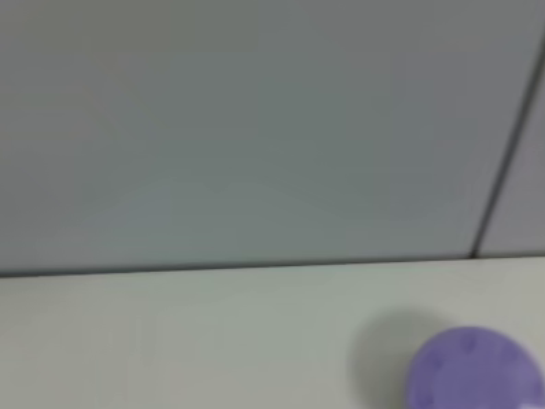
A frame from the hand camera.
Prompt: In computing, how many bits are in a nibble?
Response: Four bits

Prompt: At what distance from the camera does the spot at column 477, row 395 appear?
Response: 16.8 in or so.

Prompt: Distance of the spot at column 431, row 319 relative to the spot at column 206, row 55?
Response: Estimated: 10.2 in.

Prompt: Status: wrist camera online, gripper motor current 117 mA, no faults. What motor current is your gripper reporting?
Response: My gripper motor current is reported as 117 mA.

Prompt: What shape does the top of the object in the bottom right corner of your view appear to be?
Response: It looks round, like a disc, though part of it is cut off by the edge of the view.

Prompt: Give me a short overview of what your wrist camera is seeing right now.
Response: I see a pale, plain surface along the bottom and smooth grey panels behind it, with a dark seam between two of the panels on the right. A purple object sits in the bottom right corner, with a soft shadow to its left. The picture is a bit blurry.

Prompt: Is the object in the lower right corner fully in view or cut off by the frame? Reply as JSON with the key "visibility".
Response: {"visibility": "cut off"}

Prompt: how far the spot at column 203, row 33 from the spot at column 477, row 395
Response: Straight line: 9.4 in.

